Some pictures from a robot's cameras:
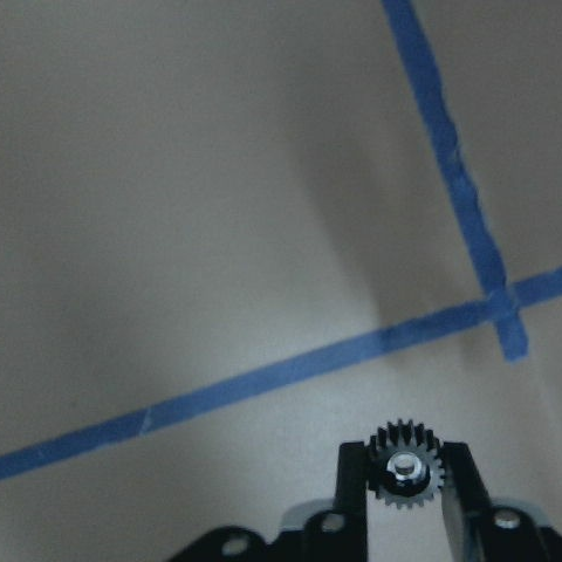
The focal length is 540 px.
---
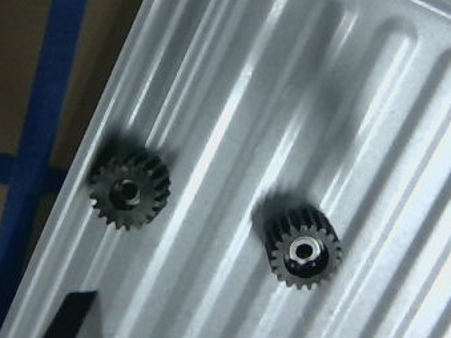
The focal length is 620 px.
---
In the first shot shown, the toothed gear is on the right.
